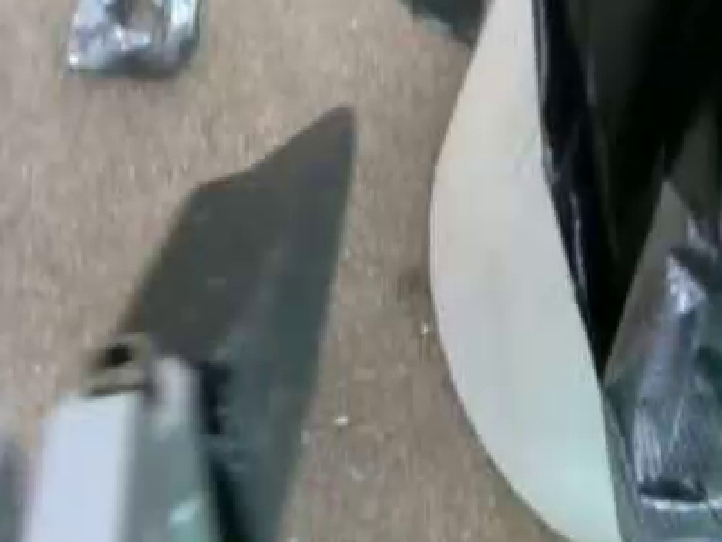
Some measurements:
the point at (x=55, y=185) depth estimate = 38.2 cm
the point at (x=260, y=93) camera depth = 41.2 cm
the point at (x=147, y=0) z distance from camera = 41.0 cm
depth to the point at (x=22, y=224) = 37.5 cm
